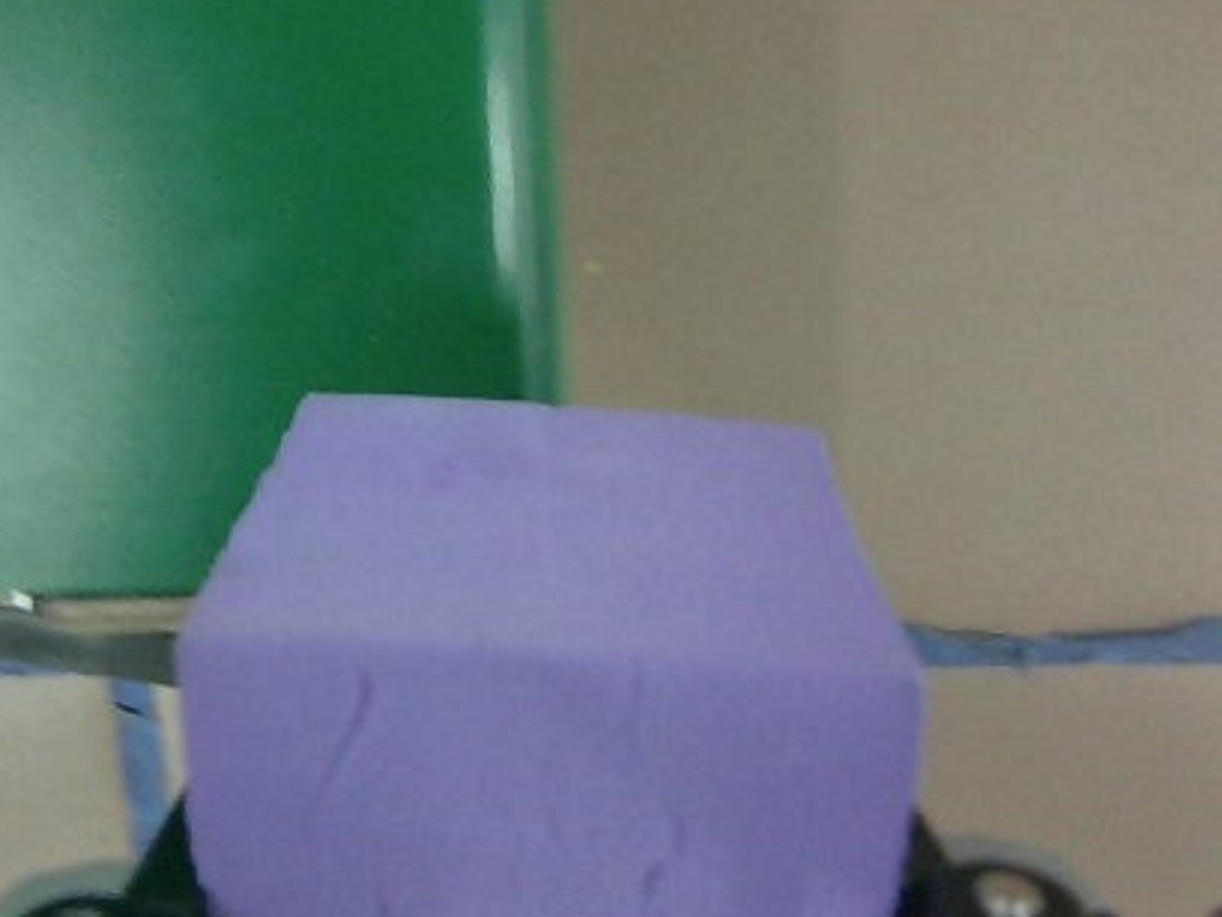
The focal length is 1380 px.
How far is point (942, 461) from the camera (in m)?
0.261
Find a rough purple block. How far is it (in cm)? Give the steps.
Location: (554, 694)
Opposite edges: (183, 691), (918, 691)
Size in pixels = 918 - 183 = 735 px
True size ≈ 5.9 cm
Distance = focal length × true size / size in pixels = 1380 × 5.9 / 735 = 11.1 cm
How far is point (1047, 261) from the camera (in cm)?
25.0
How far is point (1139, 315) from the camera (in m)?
0.250
